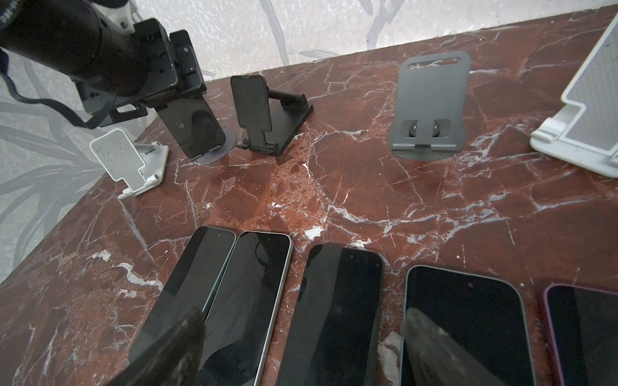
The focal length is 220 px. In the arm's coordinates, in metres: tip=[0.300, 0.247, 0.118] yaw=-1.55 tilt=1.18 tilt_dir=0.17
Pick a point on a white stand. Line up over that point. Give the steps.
White stand: pixel (134, 164)
Where the gripper would land: (343, 348)
Offset right in the image ≈ -0.316 m
Offset up in the image ≈ 0.255 m
Image right, in the arm's axes = (cos(yaw), sin(yaw)) = (cos(-1.55), sin(-1.55)) = (0.021, -1.000)
Image up, in the arm's axes = (-sin(yaw), cos(yaw)) = (1.000, 0.021)
Move = offset right · image right + offset up · image up = -0.316 · (0.021, -1.000) + 0.255 · (1.000, 0.021) = (0.248, 0.321) m
New position = tip + move = (0.300, 0.247) + (0.248, 0.321) = (0.548, 0.568) m
Length of the move = √(0.248² + 0.321²) = 0.406 m
Already lined up (within 0.02 m)? 0.406 ≥ 0.02, so no
